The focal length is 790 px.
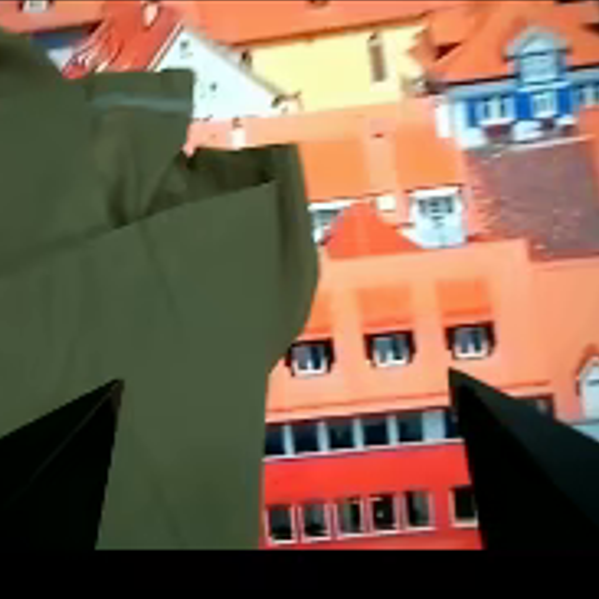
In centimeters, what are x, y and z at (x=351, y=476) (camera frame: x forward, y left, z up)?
(31.1, -2.1, -6.9)

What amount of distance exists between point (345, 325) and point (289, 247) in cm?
3.8

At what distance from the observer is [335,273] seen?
31.1 centimetres

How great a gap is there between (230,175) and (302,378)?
0.086 metres

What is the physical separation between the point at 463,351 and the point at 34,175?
0.178 meters

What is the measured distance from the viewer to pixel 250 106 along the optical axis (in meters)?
0.316

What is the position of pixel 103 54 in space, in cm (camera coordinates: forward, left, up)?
(31.6, 8.0, 10.0)

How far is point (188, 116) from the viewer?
315 millimetres

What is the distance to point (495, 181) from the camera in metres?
0.314

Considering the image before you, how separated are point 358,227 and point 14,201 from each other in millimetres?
132

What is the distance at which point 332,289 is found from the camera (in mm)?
311

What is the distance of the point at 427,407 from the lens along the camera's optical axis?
310 mm

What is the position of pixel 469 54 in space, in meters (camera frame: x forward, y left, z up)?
(0.313, -0.067, 0.097)

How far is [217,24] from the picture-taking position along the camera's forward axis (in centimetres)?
31.5

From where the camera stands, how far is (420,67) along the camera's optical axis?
314mm

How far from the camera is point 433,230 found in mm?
313

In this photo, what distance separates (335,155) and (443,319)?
0.078 m

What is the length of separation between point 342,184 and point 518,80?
0.265 ft
